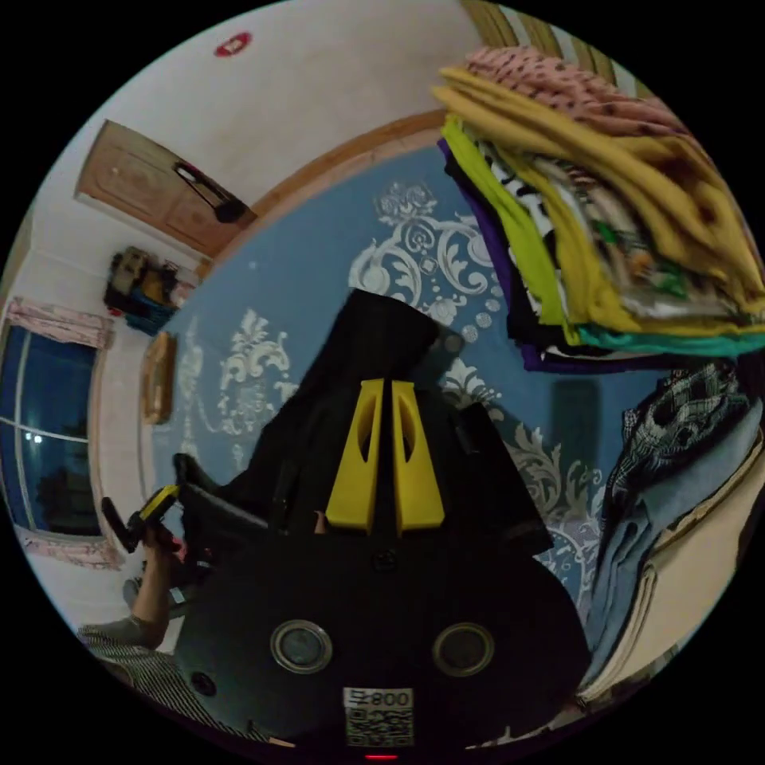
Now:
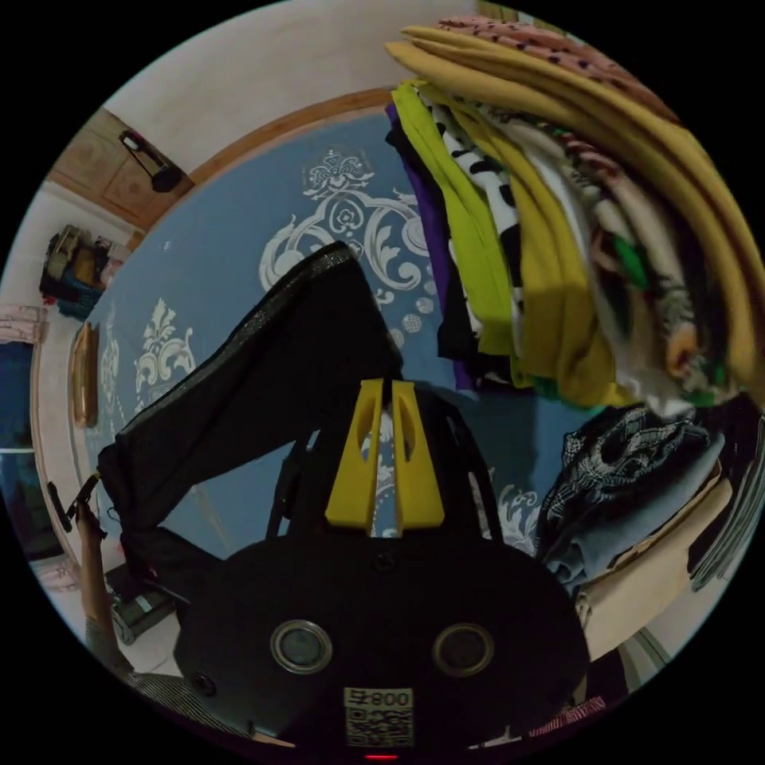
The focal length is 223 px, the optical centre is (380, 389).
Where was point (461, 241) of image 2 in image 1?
[517, 247]
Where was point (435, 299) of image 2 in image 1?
[501, 299]
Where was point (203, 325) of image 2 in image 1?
[296, 329]
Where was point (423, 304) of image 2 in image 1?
[491, 304]
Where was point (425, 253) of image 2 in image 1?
[489, 264]
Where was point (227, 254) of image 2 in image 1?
[316, 272]
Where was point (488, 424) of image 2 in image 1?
[554, 402]
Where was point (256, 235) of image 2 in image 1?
[341, 255]
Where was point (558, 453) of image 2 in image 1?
[618, 429]
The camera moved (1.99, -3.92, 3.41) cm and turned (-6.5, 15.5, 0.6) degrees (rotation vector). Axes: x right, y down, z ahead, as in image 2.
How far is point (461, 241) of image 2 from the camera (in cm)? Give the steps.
Match in image 1: (517, 247)
Lens distortion: too large to triangulate
Depth ≈ 9.6 cm
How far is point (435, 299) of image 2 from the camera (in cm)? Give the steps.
Match in image 1: (501, 299)
Lens distortion: too large to triangulate
Depth ≈ 18.0 cm
